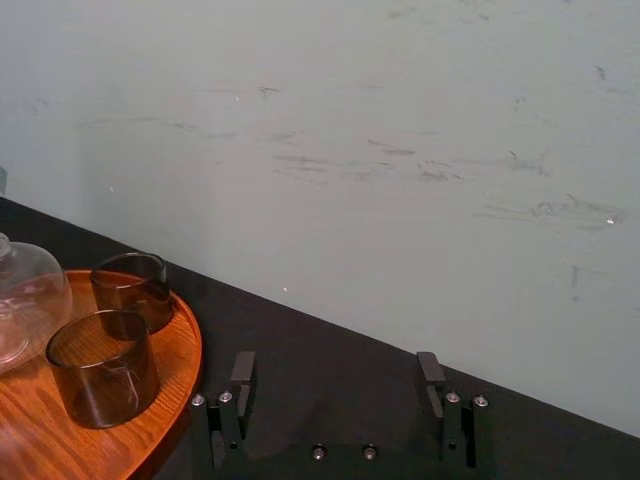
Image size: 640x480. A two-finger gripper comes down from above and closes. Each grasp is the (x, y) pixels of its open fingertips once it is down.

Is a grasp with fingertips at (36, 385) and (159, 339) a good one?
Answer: Yes

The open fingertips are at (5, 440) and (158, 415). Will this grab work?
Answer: No

